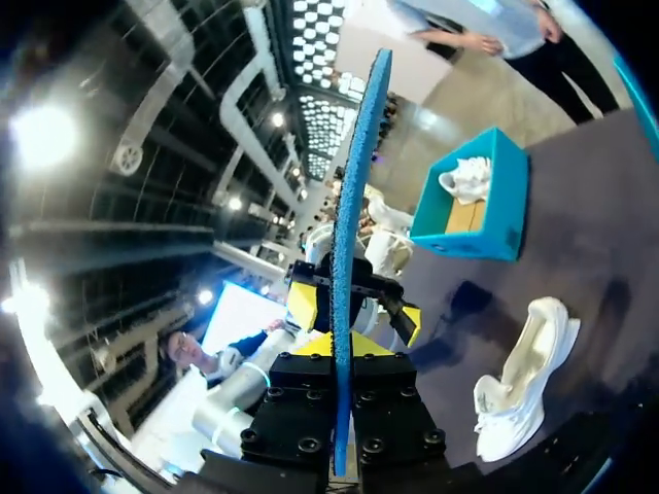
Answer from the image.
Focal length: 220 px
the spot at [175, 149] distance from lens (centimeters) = 358.4
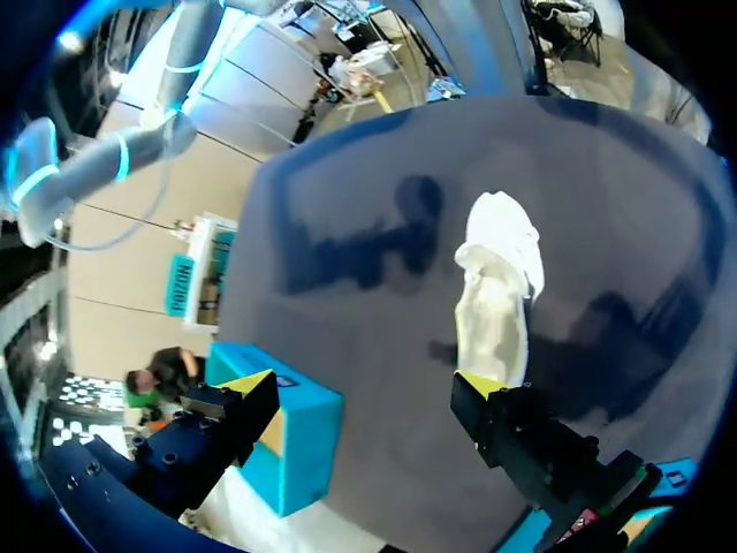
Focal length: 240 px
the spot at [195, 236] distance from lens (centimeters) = 143.0
